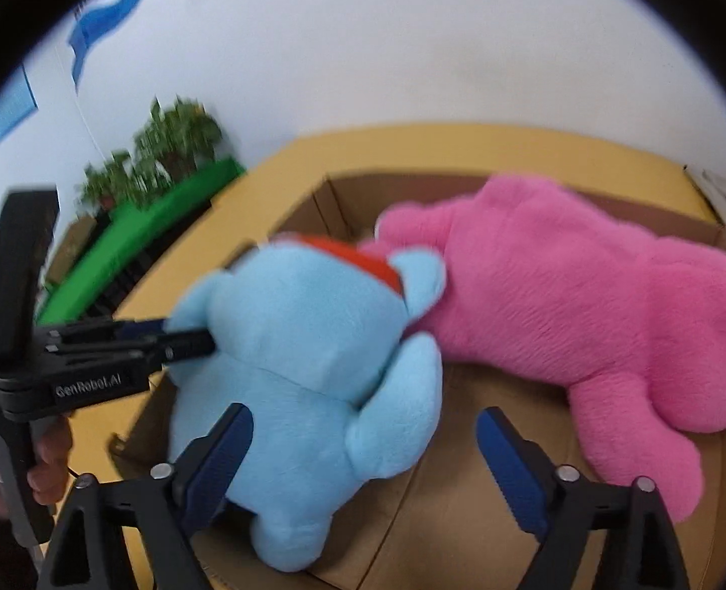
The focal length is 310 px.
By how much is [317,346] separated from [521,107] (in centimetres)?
71.5

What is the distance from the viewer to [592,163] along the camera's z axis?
1.329ft

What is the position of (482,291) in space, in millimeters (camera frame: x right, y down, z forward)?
(66, -2, 162)

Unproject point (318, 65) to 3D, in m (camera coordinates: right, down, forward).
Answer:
(-0.119, -0.620, 0.655)

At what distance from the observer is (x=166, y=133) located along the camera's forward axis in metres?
0.800

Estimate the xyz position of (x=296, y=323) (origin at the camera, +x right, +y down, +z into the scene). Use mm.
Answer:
(-33, 14, 150)

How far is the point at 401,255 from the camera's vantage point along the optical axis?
0.191 m

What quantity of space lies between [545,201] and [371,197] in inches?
7.83

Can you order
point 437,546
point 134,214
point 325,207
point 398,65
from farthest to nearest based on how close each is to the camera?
1. point 134,214
2. point 398,65
3. point 325,207
4. point 437,546

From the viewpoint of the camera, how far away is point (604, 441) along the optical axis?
11.8 cm

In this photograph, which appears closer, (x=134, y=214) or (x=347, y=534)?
(x=347, y=534)

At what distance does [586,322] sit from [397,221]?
17.8cm

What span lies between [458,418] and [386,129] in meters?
0.717

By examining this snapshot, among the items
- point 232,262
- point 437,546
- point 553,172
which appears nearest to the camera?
point 437,546

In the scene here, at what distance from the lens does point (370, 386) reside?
6.21 inches

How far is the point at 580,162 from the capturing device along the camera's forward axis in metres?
0.412

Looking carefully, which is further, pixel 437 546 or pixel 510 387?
pixel 510 387

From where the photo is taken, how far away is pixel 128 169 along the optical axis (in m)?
0.876

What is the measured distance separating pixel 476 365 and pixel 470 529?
0.118m

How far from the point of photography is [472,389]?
0.667ft

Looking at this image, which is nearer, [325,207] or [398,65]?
[325,207]

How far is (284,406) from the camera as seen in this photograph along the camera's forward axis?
140 millimetres

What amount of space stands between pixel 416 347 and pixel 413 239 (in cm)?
11.7
